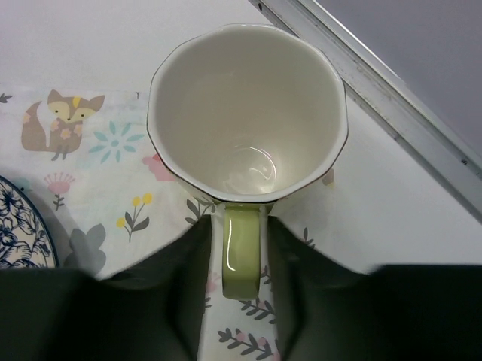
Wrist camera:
[request] Tell me the along-axis distance from the gripper's tips to the mug at pixel (248, 112).
[1] 34 mm
[2] 52 mm
[reply] [2] 52 mm
[request] How far the fingers are from the metal rail at pixel (392, 97)?
[1] 188 mm
[2] 292 mm
[reply] [1] 188 mm
[request] Sideways distance, fingertips to the mug at pixel (248, 112)?
[reply] right 5 mm
